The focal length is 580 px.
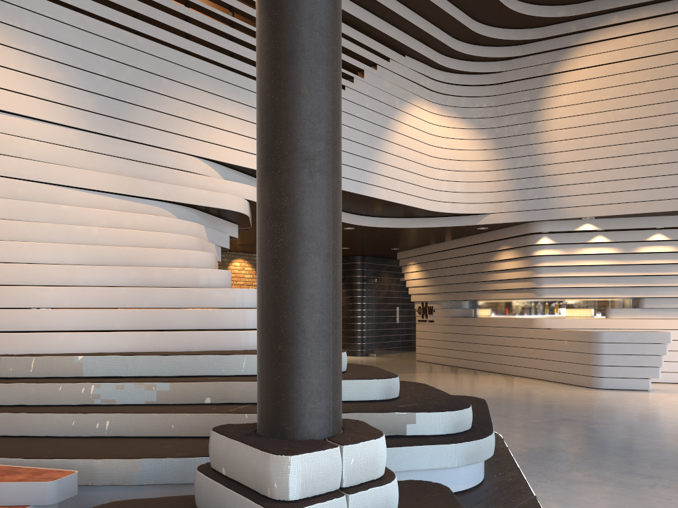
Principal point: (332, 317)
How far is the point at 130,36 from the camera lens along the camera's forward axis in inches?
221

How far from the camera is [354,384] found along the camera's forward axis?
4.35 m

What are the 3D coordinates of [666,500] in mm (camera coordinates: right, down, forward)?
(2174, 1193, 3797)

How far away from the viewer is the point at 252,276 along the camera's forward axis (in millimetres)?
13322

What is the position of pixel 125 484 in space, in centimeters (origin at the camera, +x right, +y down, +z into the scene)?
(-122, 99, 346)

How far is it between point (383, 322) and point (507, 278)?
502 centimetres

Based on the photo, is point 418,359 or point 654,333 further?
point 418,359

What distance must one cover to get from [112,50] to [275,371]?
4.48m

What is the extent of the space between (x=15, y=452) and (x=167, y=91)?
12.8 feet

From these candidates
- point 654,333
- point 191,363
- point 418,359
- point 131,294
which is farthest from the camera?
point 418,359

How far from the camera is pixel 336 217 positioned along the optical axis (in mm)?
2485

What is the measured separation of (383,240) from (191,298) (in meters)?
7.80

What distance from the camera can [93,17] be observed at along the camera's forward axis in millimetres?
5424

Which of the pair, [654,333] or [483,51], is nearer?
[654,333]

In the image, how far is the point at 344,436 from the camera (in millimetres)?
2439

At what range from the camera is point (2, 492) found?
2.98 metres

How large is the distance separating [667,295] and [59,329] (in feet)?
30.3

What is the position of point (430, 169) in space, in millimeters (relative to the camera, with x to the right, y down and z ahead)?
(1623, -2442, 9618)

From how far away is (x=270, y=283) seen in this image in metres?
2.44

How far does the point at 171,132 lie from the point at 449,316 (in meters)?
8.35

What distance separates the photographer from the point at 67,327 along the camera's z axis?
4614 millimetres

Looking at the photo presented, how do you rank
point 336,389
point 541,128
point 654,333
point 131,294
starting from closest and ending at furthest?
point 336,389
point 131,294
point 654,333
point 541,128

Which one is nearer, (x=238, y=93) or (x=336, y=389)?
(x=336, y=389)
